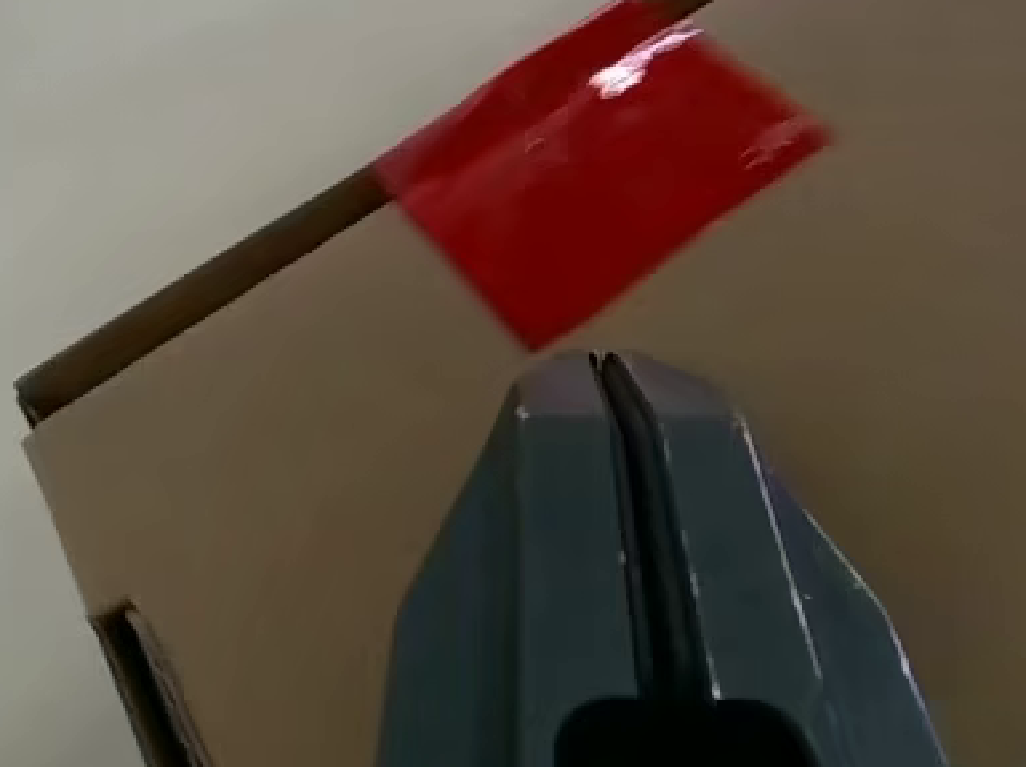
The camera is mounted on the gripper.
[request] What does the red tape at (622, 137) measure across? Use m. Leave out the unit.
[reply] 0.043
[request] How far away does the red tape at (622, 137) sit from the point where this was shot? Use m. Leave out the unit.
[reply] 0.125
